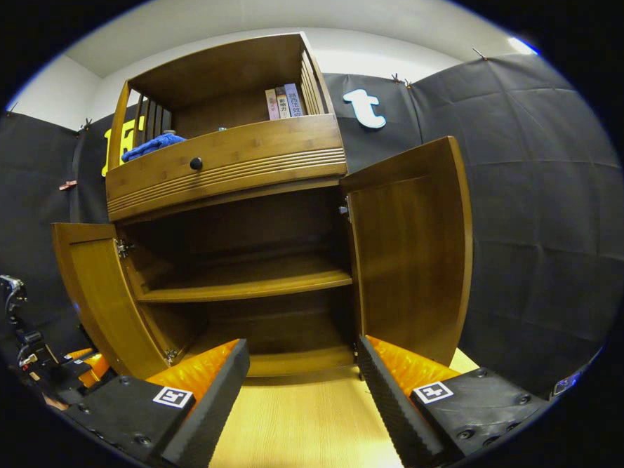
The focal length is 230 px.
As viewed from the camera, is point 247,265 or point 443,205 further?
point 247,265

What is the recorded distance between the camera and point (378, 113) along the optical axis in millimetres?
938

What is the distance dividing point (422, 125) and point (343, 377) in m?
1.305

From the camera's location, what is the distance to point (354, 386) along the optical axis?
483 mm

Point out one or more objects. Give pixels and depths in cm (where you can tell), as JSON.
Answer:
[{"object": "small dark knob", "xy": [195, 163], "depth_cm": 36.4}, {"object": "drawer", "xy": [227, 165], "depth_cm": 38.8}, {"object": "blue cloth", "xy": [152, 145], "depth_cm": 39.9}, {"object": "shoe cabinet", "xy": [241, 262]}]

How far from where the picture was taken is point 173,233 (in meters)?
0.695

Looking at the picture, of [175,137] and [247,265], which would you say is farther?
[247,265]

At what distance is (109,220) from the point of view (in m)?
0.370

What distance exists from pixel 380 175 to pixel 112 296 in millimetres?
585

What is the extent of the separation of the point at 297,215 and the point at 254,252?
0.221m

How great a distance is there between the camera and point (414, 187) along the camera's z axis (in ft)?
0.664

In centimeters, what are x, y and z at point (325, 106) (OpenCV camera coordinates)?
(3.4, -32.0, 42.0)

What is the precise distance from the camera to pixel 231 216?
771mm

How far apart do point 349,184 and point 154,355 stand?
669mm

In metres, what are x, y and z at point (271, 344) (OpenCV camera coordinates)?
(-0.127, 0.403, 0.634)

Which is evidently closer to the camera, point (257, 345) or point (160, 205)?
point (160, 205)

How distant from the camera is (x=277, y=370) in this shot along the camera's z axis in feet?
1.649

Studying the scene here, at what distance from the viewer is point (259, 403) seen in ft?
1.420
